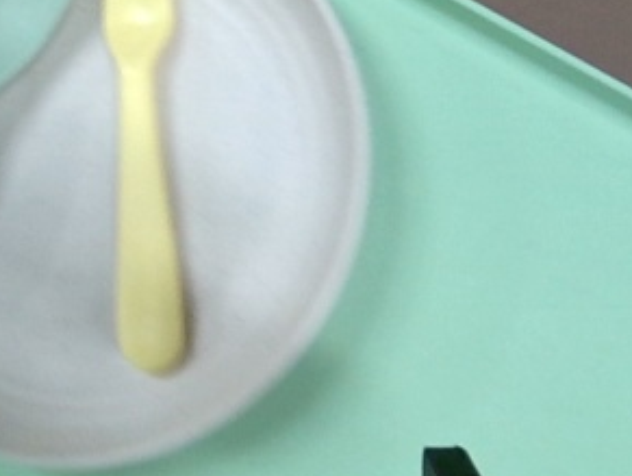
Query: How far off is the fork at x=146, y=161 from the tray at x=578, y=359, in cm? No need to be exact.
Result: Around 15 centimetres
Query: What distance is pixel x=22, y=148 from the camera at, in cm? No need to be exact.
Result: Around 29 centimetres
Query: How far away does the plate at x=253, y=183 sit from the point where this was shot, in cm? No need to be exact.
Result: Around 28 centimetres
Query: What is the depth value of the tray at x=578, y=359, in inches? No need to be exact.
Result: Around 11 inches
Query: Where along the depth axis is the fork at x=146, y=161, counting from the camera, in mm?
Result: Around 278 millimetres
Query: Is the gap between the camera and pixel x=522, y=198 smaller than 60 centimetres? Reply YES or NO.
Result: YES
